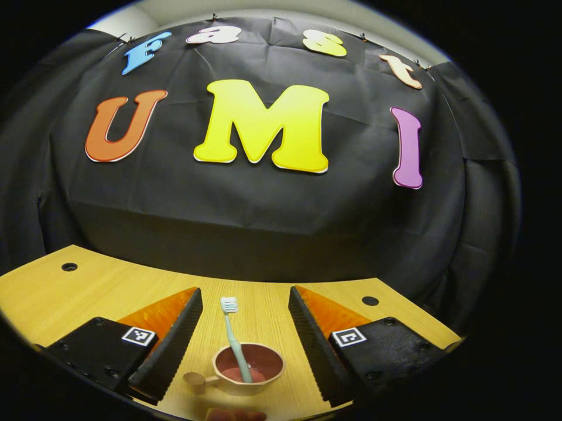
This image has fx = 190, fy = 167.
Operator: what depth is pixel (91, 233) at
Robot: ~38.3 centimetres
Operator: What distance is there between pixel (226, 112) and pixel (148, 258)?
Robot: ~56.4 centimetres
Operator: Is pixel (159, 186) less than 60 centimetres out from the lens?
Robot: yes
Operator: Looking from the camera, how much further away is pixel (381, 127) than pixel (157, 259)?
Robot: ~9.2 centimetres
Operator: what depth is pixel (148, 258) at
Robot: ~45.1 centimetres
